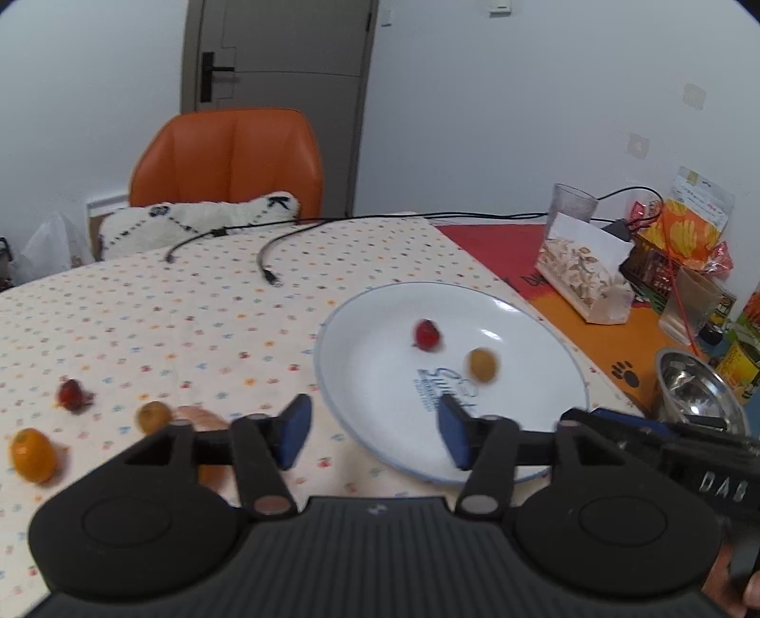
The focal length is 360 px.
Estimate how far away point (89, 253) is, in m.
1.180
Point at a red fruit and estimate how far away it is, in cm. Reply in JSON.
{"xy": [426, 331], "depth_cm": 29.8}
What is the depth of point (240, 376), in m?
0.262
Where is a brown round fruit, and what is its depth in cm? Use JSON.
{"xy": [481, 361], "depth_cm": 27.5}
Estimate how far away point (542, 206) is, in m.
0.884
